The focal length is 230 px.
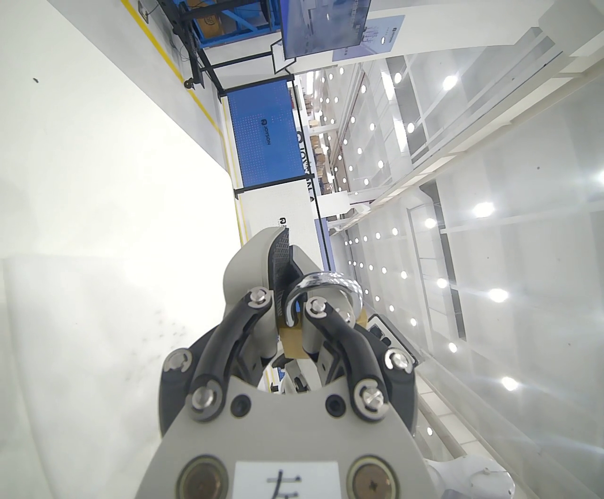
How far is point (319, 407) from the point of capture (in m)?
0.062

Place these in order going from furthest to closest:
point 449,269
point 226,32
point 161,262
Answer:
point 449,269, point 226,32, point 161,262

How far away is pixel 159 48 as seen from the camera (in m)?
1.662

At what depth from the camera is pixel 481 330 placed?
424.1cm

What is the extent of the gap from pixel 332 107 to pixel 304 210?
446.8cm

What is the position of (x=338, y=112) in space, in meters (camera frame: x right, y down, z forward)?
(1.236, -3.722, 6.026)

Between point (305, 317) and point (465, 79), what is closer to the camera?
point (305, 317)

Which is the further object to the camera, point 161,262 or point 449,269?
point 449,269

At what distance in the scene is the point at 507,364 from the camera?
12.584ft

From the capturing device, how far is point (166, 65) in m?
1.751

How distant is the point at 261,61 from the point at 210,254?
3355mm

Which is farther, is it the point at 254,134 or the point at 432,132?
the point at 432,132

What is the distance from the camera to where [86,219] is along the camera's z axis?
203 mm

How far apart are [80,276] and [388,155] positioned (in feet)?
19.748

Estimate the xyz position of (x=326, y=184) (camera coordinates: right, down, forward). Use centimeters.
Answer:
(94.9, -184.7, 642.7)

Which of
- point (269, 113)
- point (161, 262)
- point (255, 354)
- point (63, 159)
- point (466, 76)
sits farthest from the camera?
point (466, 76)

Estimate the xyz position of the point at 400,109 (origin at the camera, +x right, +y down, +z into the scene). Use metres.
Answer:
(2.377, -3.093, 4.827)

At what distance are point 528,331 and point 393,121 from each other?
479.1 cm

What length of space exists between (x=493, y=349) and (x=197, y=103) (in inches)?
243.84

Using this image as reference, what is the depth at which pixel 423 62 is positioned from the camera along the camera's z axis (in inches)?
158.17

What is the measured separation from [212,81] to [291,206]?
200.7cm

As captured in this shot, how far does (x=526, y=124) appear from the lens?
3.187 metres

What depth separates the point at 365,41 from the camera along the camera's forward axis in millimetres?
2673
